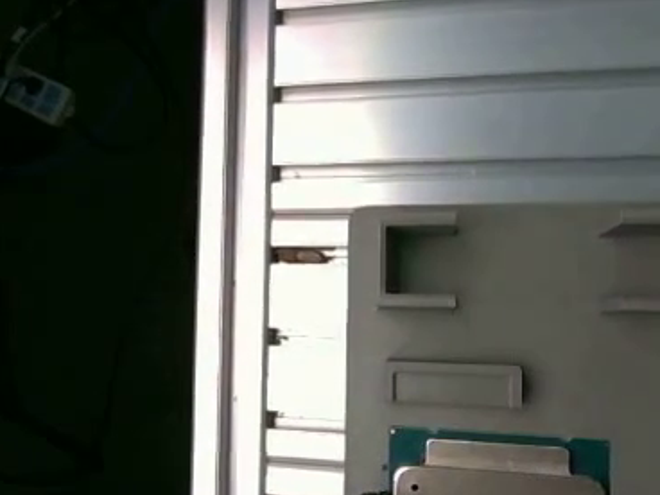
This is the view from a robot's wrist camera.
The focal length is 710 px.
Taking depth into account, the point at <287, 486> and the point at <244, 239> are 119 mm apart.
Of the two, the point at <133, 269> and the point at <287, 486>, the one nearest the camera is the point at <287, 486>.
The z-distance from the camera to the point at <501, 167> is 335 mm.
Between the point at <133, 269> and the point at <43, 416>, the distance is 289 mm.
